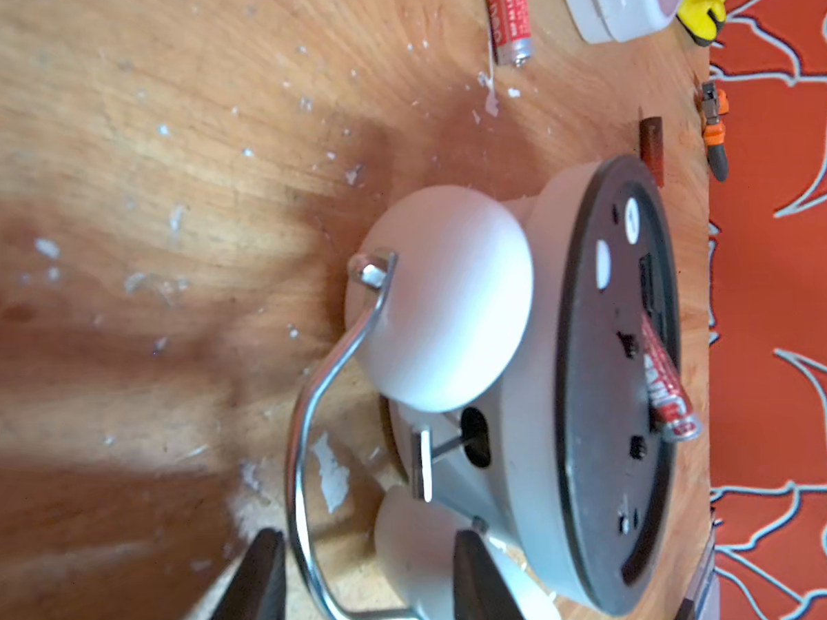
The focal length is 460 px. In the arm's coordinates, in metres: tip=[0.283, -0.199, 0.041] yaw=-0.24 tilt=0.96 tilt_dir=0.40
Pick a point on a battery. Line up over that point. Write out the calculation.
Battery: at (664, 386)
Where the gripper would land: (302, 517)
Gap right in the picture ≈ 0.101 m
Gap up in the picture ≈ 0.024 m
Picture right, in the arm's axes = (cos(yaw), sin(yaw)) = (cos(-0.24), sin(-0.24)) = (0.971, -0.238)
Picture up, in the arm's axes = (-sin(yaw), cos(yaw)) = (0.238, 0.971)
Move = gap right × picture right + gap up × picture up = 0.101 × (0.971, -0.238) + 0.024 × (0.238, 0.971) = (0.104, -0.001) m
Goal = tip + move = (0.283, -0.199) + (0.104, -0.001) = (0.387, -0.200) m
Distance to move = √(0.104² + (-0.001)²) = 0.104 m
Lined up before moving (within 0.02 m)? 0.104 ≥ 0.02, so no
